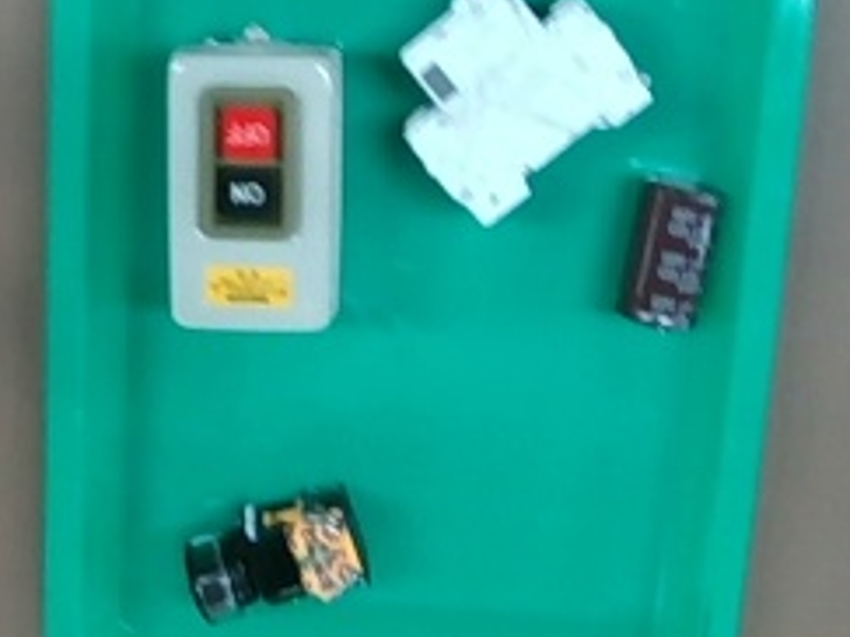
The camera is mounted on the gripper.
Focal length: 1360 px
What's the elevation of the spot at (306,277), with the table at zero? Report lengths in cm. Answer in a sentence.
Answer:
It's 5.0 cm up.
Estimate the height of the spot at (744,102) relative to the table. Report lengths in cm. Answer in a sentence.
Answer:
Its height is 1.7 cm.
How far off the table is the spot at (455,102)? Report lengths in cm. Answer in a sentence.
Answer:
Its height is 3.5 cm.
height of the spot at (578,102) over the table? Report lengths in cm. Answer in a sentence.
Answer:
It's 3.6 cm up.
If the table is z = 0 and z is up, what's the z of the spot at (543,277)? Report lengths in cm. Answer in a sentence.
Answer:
It's 0.0 cm up.
